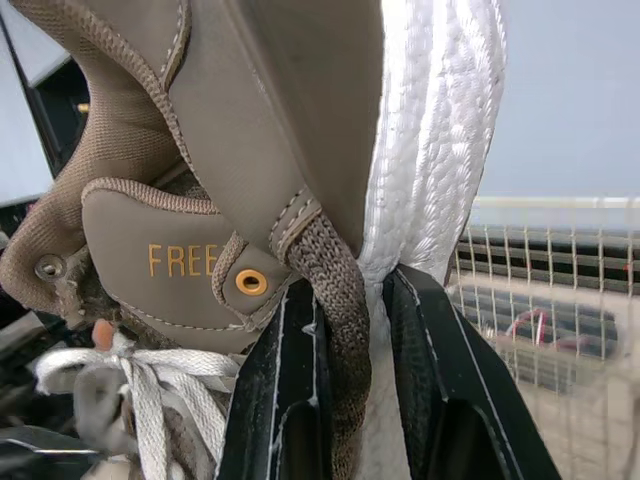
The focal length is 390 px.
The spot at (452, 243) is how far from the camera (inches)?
about 4.2 inches
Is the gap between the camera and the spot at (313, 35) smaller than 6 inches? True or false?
true
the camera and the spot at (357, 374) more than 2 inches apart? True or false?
true
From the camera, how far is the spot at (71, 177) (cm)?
about 11.0 centimetres
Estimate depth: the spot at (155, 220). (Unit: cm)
about 10.1 centimetres
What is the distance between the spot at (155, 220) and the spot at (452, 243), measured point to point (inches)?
about 3.1 inches
